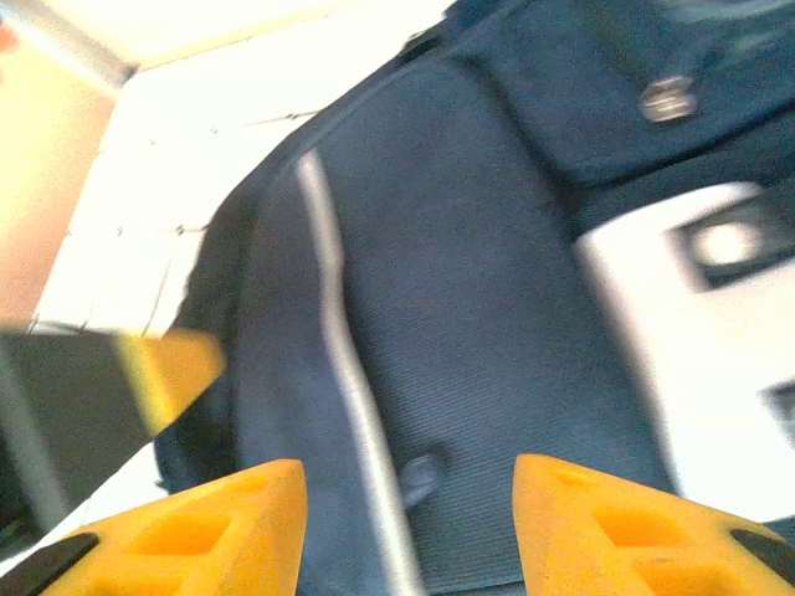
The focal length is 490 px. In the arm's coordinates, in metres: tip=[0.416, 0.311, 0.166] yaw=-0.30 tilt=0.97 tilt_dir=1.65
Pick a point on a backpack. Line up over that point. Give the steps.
Backpack: at (496, 311)
Spot straight below the gripper: (536, 496)
Error right in the picture: about -0.006 m
Error up in the picture: about 0.067 m
Picture right, in the arm's axes = (cos(yaw), sin(yaw)) = (cos(-0.30), sin(-0.30)) = (0.955, -0.296)
Picture up, in the arm's axes = (-sin(yaw), cos(yaw)) = (0.296, 0.955)
Move = error right * picture right + error up * picture up = -0.006 * (0.955, -0.296) + 0.067 * (0.296, 0.955) = (0.014, 0.066) m
Goal = tip + move = (0.416, 0.311) + (0.014, 0.066) = (0.430, 0.377) m
Length of the move = sqrt(0.014^2 + 0.066^2) = 0.067 m
Lined up before the move (within 0.02 m)? 0.067 >= 0.02, so no
